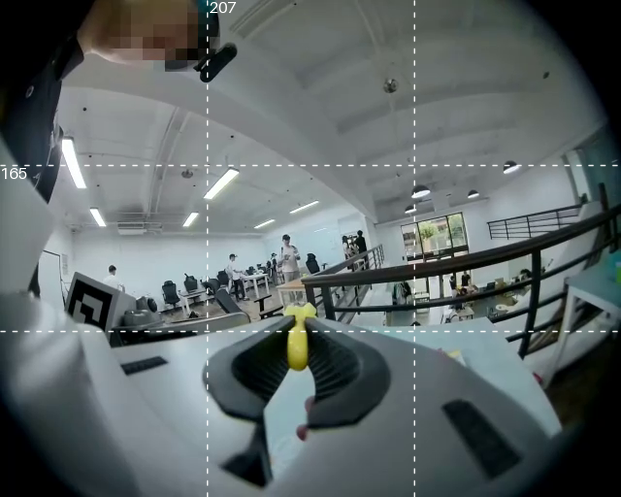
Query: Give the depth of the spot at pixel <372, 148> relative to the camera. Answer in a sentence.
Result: From the lens, the spot at pixel <372, 148> is about 3.10 m away.
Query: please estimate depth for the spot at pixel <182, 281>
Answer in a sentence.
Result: The spot at pixel <182, 281> appears at a camera distance of 4.10 m.
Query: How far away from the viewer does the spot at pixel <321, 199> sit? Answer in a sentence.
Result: The spot at pixel <321, 199> lies at roughly 5.43 m from the camera.
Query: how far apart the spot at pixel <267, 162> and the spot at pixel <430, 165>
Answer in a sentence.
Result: Measured point to point, the spot at pixel <267, 162> and the spot at pixel <430, 165> are 4.97 m apart.
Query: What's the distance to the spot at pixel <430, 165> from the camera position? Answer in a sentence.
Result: From the look of it, the spot at pixel <430, 165> is 3.43 m from the camera.
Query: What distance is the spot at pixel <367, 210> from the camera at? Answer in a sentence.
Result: From where the picture was taken, the spot at pixel <367, 210> is about 3.92 m away.
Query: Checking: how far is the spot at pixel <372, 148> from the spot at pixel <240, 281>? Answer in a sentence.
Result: The straight-line distance between the spot at pixel <372, 148> and the spot at pixel <240, 281> is 5.75 m.
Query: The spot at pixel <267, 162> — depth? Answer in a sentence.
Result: The estimated depth of the spot at pixel <267, 162> from the camera is 3.25 m.
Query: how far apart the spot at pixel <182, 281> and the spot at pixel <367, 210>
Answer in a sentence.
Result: A straight line from the spot at pixel <182, 281> to the spot at pixel <367, 210> would be 6.35 m long.
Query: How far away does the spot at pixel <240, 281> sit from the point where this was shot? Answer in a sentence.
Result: The spot at pixel <240, 281> has a depth from the camera of 4.92 m.
